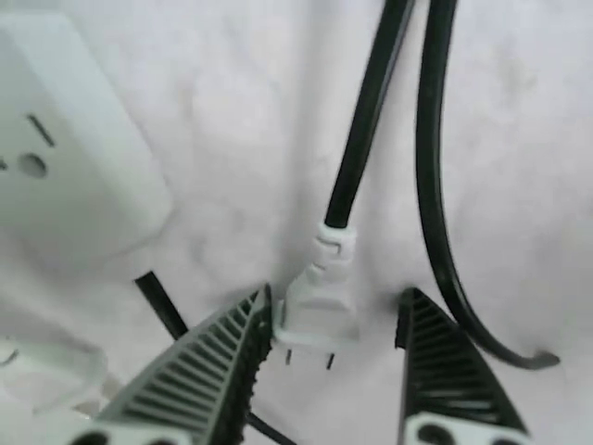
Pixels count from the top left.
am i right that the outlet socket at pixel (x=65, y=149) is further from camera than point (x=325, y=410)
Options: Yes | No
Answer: No
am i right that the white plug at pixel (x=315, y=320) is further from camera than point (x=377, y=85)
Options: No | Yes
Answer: Yes
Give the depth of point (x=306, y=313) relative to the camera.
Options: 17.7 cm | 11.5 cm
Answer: 11.5 cm
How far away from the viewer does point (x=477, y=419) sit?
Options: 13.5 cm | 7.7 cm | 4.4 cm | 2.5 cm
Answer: 7.7 cm
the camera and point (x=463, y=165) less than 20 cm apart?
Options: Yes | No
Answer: Yes
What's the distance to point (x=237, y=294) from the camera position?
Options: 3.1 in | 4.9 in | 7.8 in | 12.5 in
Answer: 4.9 in
